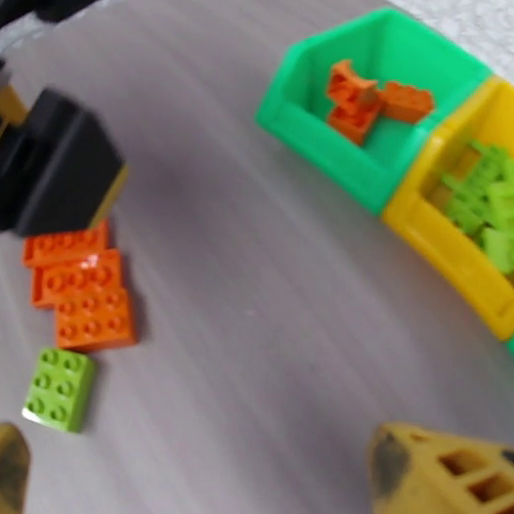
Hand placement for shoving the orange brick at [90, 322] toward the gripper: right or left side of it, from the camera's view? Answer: left
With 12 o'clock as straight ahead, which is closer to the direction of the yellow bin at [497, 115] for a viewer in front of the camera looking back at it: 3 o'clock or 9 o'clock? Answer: 9 o'clock
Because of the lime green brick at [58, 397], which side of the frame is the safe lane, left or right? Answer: right
